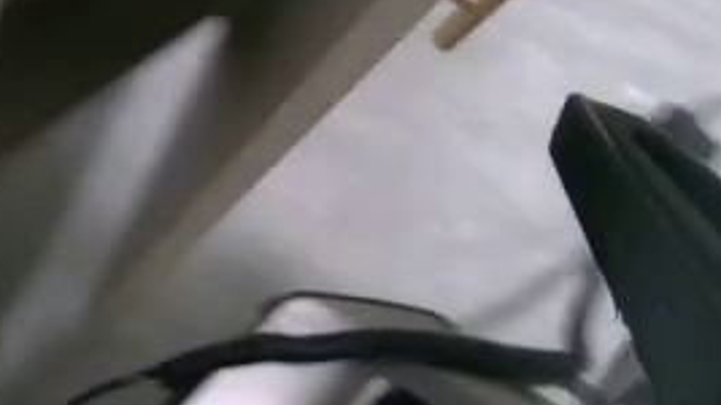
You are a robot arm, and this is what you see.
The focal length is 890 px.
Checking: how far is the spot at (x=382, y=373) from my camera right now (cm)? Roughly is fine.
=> 69 centimetres
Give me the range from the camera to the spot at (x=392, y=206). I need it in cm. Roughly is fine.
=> 105 centimetres
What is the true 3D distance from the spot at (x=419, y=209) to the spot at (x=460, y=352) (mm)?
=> 363 millimetres
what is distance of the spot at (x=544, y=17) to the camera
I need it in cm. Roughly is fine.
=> 134 centimetres
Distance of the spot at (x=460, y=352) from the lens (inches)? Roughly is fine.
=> 29 inches
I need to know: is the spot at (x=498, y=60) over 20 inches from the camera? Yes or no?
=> yes
